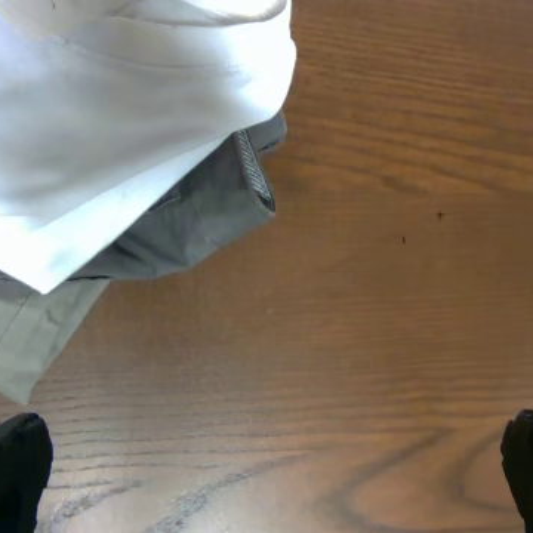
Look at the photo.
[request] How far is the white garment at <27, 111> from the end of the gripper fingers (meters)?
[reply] ~0.162 meters
